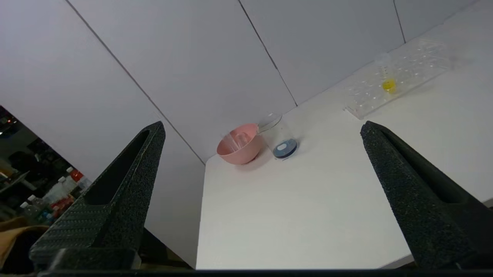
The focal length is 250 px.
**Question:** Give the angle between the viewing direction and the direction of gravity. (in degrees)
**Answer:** 63

